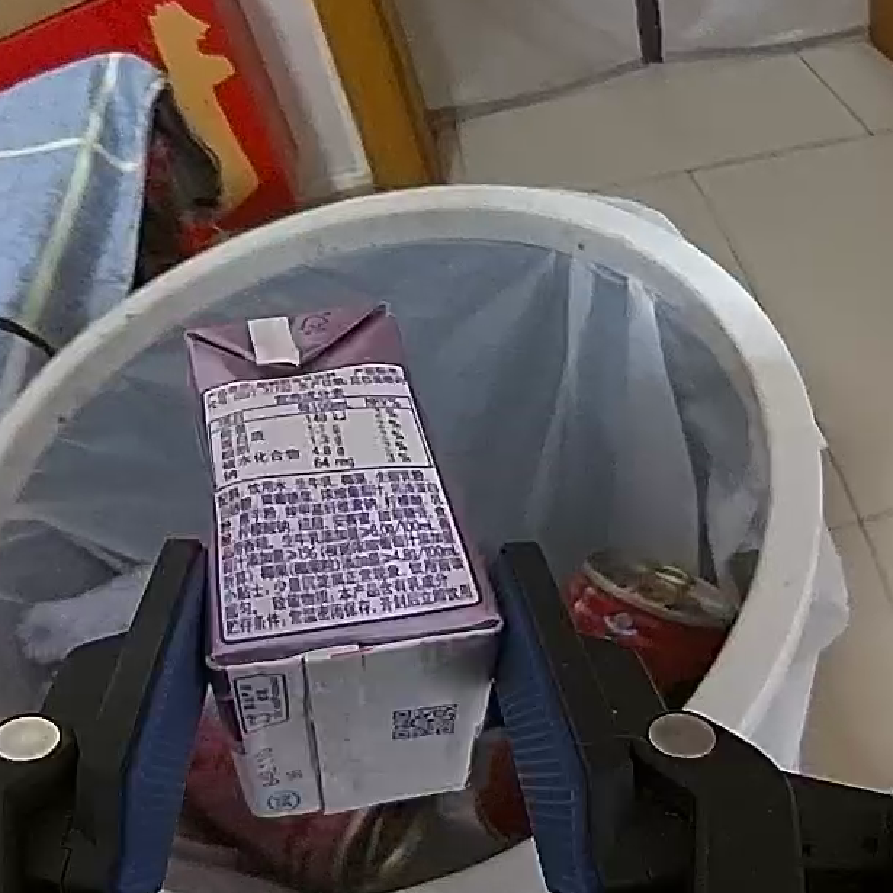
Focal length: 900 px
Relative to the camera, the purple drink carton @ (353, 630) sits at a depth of 10.4 centimetres.
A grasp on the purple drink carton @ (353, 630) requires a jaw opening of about 3.3 centimetres.
